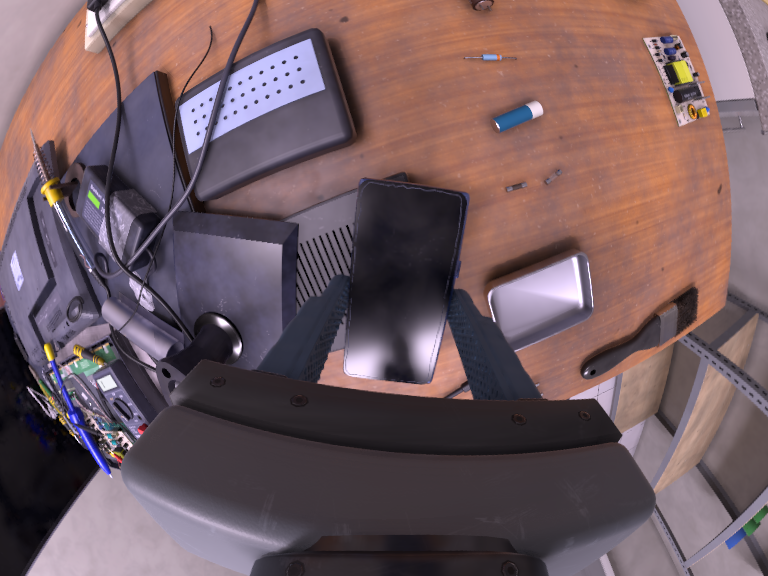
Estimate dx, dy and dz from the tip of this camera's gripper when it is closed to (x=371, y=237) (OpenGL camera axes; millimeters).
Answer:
(-19, 39, 23)

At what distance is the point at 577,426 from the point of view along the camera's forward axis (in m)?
0.065

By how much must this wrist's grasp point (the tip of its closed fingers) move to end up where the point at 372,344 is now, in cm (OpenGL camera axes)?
(-1.9, -3.4, -0.4)

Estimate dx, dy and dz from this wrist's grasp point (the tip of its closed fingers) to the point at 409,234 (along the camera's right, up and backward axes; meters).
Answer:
(0.005, 0.041, 0.024)

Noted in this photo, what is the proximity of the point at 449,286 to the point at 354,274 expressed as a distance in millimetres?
64

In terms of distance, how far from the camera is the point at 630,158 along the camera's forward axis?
0.209 metres

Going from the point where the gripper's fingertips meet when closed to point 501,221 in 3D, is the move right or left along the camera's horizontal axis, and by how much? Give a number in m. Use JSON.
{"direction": "right", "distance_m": 0.093}

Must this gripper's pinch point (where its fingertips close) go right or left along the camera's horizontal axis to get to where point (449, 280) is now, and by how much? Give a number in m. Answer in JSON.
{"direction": "right", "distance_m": 0.033}

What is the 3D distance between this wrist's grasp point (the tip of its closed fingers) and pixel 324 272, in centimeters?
7.3

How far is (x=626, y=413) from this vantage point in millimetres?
1186

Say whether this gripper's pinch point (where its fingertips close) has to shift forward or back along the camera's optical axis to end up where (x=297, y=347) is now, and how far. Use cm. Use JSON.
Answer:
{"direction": "back", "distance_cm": 9.8}

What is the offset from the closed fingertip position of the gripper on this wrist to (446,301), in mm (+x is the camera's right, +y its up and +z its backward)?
(32, -2, 10)

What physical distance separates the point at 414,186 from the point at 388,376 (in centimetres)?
14.0

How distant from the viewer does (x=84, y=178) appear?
18.1 centimetres

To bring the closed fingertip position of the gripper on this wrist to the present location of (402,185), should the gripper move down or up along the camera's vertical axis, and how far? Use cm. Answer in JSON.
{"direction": "up", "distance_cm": 7.0}

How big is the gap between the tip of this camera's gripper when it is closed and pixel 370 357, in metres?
0.050

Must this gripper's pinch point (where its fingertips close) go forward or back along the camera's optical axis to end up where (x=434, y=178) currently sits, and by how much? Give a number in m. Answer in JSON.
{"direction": "forward", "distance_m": 0.026}

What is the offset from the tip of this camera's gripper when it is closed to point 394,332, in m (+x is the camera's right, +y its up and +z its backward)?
(-0.004, -0.025, 0.000)

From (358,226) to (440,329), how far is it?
9.1cm

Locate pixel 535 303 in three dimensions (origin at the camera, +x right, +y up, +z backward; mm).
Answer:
(149, -15, -264)
